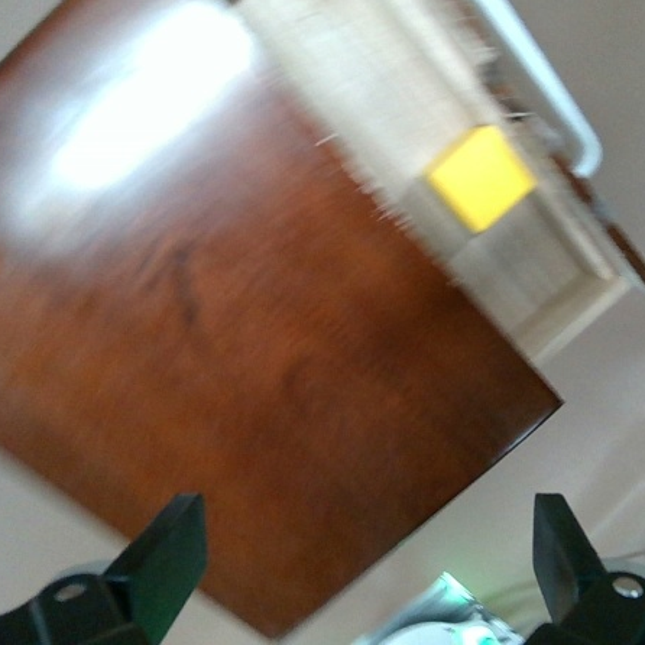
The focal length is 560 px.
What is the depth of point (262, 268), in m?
0.305
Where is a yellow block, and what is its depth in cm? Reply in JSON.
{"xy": [480, 178], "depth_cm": 34.9}
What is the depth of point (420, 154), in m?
0.380
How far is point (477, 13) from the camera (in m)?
0.326
